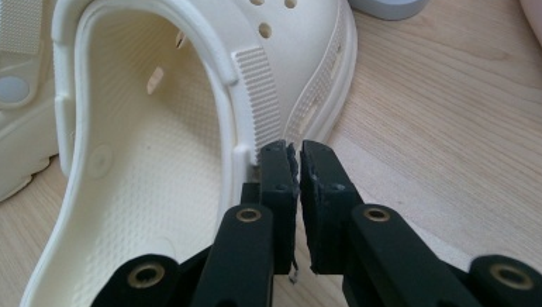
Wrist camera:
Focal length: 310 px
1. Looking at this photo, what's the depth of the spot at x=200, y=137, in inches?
The spot at x=200, y=137 sits about 7.0 inches away.
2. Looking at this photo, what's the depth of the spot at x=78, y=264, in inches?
The spot at x=78, y=264 sits about 5.7 inches away.
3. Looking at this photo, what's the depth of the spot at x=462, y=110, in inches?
The spot at x=462, y=110 sits about 6.6 inches away.
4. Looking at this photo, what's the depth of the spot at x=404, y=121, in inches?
The spot at x=404, y=121 sits about 6.7 inches away.
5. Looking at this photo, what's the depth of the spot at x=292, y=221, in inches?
The spot at x=292, y=221 sits about 3.0 inches away.
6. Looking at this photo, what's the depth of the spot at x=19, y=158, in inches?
The spot at x=19, y=158 sits about 7.3 inches away.
